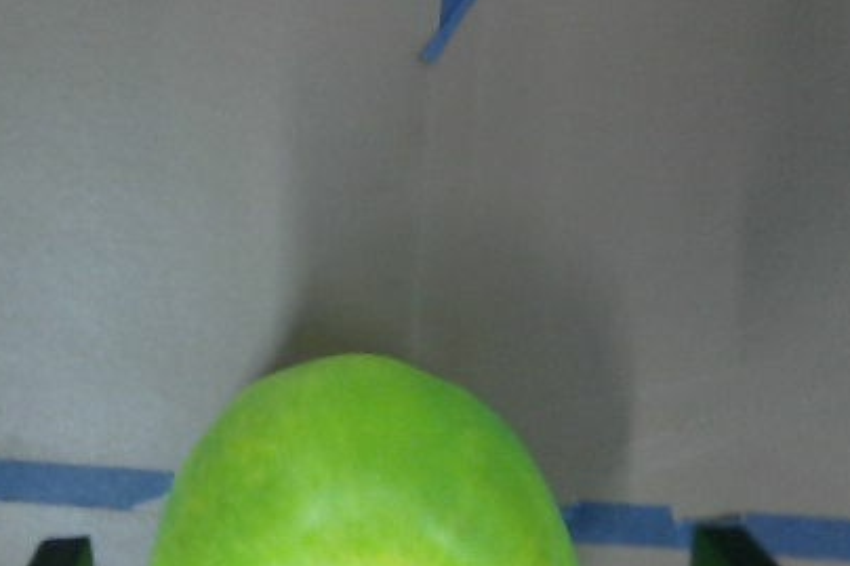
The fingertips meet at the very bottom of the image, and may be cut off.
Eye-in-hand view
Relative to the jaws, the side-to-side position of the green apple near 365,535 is 0.4 cm left.
